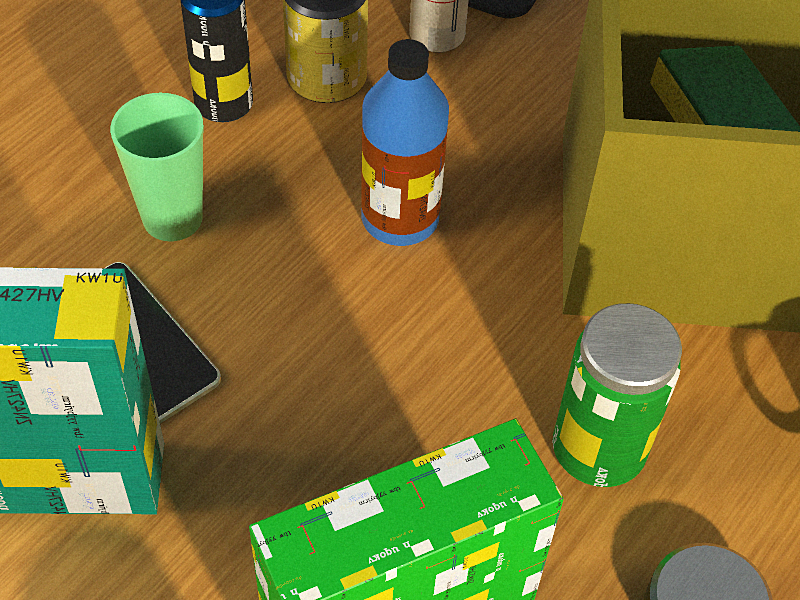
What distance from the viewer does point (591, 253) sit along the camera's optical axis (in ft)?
3.347

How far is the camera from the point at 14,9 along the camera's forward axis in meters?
1.273

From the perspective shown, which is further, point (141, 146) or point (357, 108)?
point (357, 108)

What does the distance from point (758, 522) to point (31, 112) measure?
2.345 ft

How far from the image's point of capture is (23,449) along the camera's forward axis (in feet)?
2.926

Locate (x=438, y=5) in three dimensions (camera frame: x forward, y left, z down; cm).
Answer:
(120.4, -3.5, -26.6)

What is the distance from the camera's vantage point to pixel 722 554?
932 mm

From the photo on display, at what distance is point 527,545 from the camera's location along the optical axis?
0.793 metres

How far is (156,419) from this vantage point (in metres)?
0.966

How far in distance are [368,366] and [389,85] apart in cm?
22.0

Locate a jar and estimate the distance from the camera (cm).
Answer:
[616, 394], 89.3 cm

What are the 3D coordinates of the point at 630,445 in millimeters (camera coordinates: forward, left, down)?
(942, -163, 103)

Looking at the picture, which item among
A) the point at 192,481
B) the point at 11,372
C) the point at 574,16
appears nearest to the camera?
the point at 11,372

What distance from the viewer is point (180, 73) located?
4.039 feet

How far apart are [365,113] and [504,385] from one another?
0.238 metres

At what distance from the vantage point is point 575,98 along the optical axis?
3.675 ft

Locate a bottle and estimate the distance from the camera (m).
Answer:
(403,149), 1.024 m

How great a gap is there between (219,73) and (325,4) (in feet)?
0.355

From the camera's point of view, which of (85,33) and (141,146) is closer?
(141,146)
